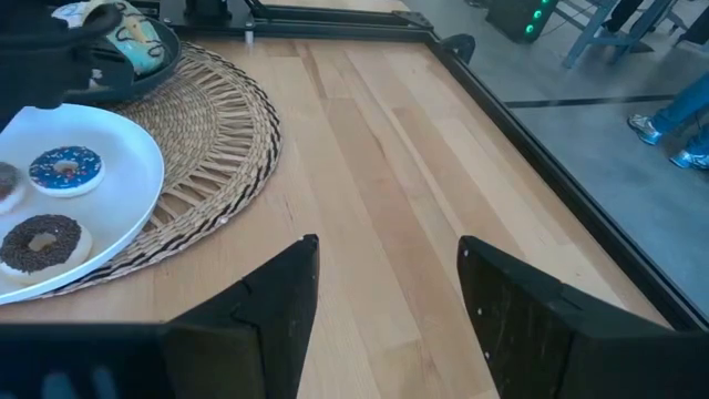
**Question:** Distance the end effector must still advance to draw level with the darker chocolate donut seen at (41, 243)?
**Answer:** Around 120 millimeters to go.

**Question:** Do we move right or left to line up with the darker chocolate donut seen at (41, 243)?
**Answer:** left

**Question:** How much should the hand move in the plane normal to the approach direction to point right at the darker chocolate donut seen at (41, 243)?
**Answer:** Move the gripper 224 millimeters left and 58 millimeters down.

